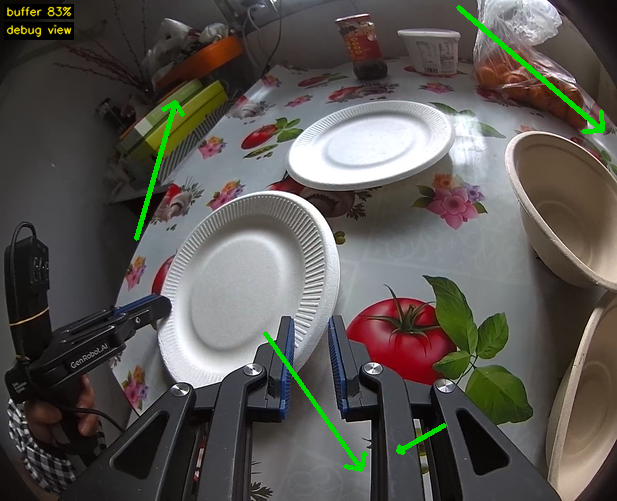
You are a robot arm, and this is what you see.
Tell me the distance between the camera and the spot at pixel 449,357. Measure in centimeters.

The spot at pixel 449,357 sits about 10.6 cm away.

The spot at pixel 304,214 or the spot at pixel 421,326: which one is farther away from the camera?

That would be the spot at pixel 304,214.

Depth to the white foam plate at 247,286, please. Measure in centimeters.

Close to 17.2 cm.

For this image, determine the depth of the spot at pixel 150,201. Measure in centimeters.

Estimated at 83.1 cm.

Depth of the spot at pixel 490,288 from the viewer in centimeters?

Maybe 11.4 cm.

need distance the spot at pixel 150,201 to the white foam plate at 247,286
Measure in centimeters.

I'd say 95.4 cm.

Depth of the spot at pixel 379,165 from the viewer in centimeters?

It's about 19.0 cm away.

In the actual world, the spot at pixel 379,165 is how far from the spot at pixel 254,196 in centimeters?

~11.2 cm

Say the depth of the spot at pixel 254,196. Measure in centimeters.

It's 19.1 cm away.

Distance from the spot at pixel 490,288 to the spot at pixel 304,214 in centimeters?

About 13.4 cm apart.

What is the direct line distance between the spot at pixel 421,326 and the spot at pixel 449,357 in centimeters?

About 2.6 cm apart.

